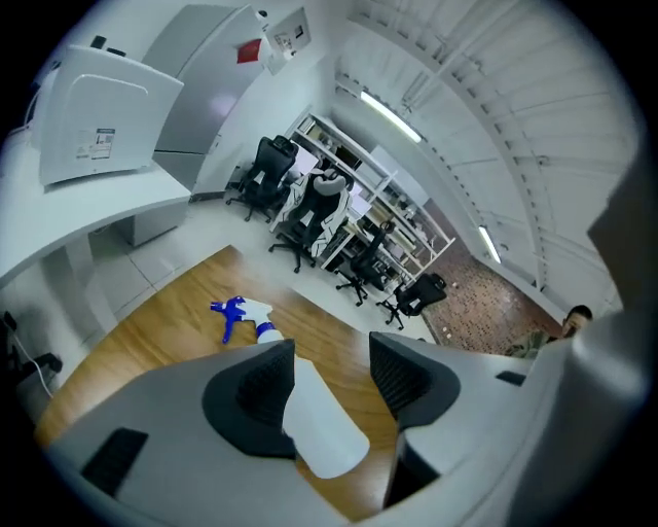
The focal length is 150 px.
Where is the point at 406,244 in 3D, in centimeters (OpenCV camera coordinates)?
(154.8, -31.4, 294.4)

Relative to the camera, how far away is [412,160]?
265.2cm

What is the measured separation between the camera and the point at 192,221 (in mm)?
1170

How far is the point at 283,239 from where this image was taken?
204.5 centimetres

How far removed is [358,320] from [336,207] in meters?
1.34

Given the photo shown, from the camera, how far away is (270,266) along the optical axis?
1529mm

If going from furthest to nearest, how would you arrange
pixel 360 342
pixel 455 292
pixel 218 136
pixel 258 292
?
pixel 455 292 → pixel 218 136 → pixel 360 342 → pixel 258 292

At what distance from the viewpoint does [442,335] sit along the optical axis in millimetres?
3221

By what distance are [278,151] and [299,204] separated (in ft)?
2.14

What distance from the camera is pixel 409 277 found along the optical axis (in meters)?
2.84

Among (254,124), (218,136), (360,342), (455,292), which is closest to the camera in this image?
(360,342)

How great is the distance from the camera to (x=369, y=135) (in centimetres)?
266.4

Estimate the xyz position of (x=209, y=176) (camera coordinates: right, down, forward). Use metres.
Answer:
(-1.259, -0.876, 1.280)

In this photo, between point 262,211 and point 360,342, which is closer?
point 360,342

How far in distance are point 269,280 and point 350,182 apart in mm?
1280

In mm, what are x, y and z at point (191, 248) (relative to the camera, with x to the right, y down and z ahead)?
(-1098, -91, 1006)

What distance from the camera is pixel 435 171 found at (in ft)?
8.69

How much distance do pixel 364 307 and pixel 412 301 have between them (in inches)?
28.55

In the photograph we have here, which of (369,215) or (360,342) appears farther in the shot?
(369,215)

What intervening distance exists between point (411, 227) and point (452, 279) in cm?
247.5

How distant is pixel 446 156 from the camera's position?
6.942 feet

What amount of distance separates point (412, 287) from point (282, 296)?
7.390 ft
